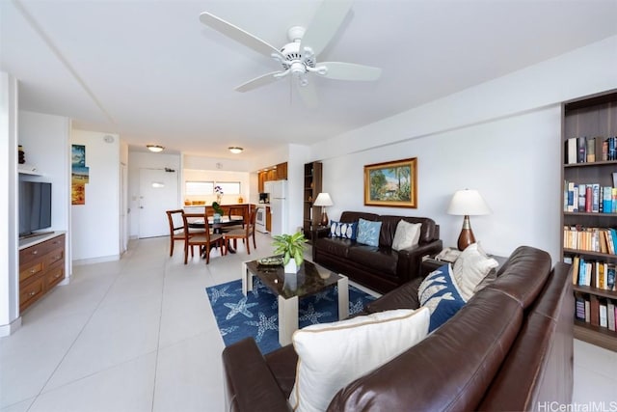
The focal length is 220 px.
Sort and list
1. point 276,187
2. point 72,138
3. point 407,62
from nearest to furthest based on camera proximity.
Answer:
point 407,62, point 72,138, point 276,187

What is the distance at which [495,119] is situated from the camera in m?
2.50

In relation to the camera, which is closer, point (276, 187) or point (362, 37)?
point (362, 37)

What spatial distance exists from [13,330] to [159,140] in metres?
3.73

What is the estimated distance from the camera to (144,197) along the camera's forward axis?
6.09 m

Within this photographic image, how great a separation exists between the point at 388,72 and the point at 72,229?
5.35 m

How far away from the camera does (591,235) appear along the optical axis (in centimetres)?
182

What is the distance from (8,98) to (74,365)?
240cm

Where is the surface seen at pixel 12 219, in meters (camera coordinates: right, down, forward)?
(-2.70, 0.12, 2.05)

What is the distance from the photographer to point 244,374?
88 centimetres

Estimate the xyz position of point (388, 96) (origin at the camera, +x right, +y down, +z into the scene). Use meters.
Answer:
(0.97, -1.34, 2.74)

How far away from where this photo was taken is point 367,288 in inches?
115

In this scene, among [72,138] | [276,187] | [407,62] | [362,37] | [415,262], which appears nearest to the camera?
[362,37]

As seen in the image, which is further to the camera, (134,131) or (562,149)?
(134,131)

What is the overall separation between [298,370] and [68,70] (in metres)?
3.21

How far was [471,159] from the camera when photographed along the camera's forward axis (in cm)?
274

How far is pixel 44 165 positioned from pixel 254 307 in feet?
11.0

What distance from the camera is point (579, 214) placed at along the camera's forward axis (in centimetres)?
188

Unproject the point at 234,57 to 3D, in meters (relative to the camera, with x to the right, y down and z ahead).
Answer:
(-0.64, -1.29, 1.95)

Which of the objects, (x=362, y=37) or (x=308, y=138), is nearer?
(x=362, y=37)

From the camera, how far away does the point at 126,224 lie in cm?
511

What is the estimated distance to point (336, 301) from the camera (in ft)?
8.58

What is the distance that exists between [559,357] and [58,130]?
5.22m
